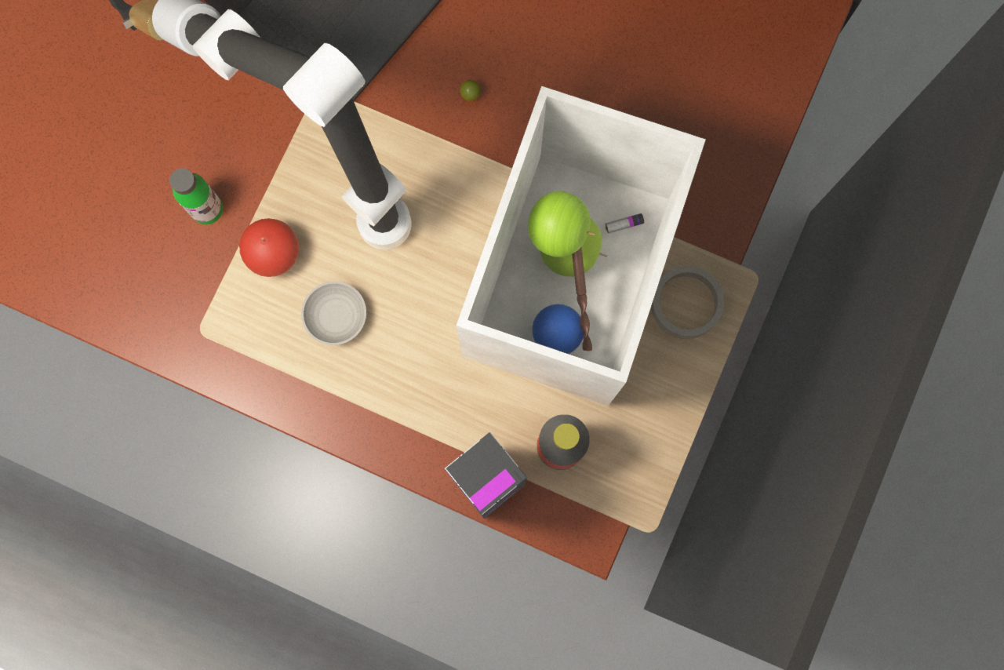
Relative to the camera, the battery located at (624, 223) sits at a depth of 156 cm.
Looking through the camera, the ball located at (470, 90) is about 158 cm away.
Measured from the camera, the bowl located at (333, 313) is 155 cm away.
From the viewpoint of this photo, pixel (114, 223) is 158 cm away.
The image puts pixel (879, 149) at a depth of 198 cm.
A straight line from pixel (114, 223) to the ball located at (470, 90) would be 51 cm long.
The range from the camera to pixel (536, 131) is 139 cm.
